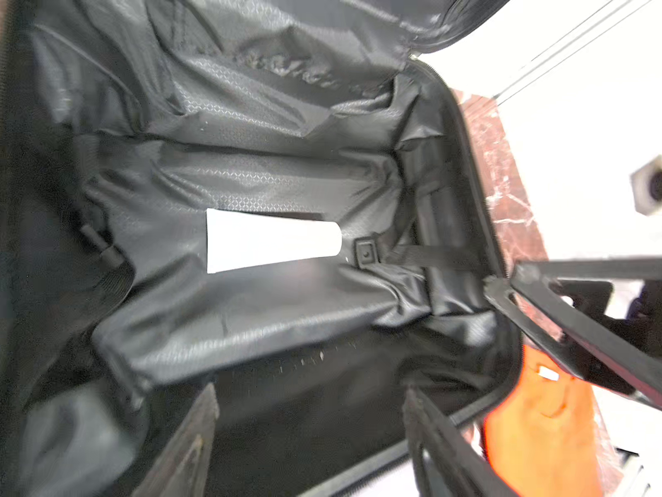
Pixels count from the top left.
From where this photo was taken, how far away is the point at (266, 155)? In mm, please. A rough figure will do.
285 mm
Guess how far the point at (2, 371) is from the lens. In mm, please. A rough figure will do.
101 mm
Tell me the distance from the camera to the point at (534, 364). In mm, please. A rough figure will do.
438 mm
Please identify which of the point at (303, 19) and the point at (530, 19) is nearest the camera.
the point at (303, 19)
